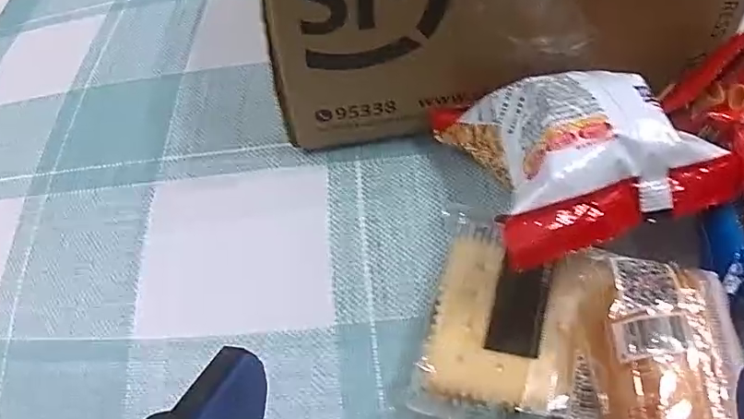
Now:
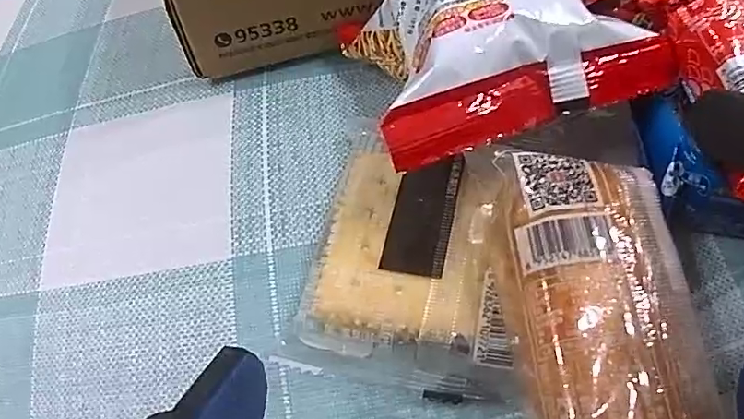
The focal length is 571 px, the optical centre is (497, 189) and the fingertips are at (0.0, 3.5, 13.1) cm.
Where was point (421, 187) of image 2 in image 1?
[520, 277]
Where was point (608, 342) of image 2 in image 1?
out of view
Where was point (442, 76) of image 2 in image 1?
[556, 188]
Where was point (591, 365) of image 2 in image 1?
out of view
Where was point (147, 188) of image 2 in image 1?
[245, 250]
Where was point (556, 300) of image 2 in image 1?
[647, 385]
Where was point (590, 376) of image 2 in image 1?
out of view
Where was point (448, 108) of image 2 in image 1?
[559, 216]
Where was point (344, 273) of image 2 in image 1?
[451, 350]
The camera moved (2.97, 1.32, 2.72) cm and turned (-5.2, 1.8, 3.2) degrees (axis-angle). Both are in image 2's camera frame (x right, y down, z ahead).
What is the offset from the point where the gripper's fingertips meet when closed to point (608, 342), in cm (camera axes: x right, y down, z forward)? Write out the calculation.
Match in image 1: out of view, so can't triangulate
Estimated depth ≈ 12.4 cm
Right of the camera ≈ 2.5 cm
Down from the camera ≈ 3.5 cm
Offset = (right, down, depth) − fingertips = (2.5, 3.5, 12.4) − (0.0, 3.5, 13.1) = (2.5, 0.0, -0.7) cm
Between the fingers? maybe
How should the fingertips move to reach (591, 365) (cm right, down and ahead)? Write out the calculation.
Match in image 1: out of view, so can't triangulate
Estimated depth ≈ 12.2 cm
Right of the camera ≈ 2.1 cm
Down from the camera ≈ 3.9 cm
Offset = (right, down, depth) − fingertips = (2.1, 3.9, 12.2) − (0.0, 3.5, 13.1) = (2.1, 0.4, -0.9) cm
Between the fingers? maybe
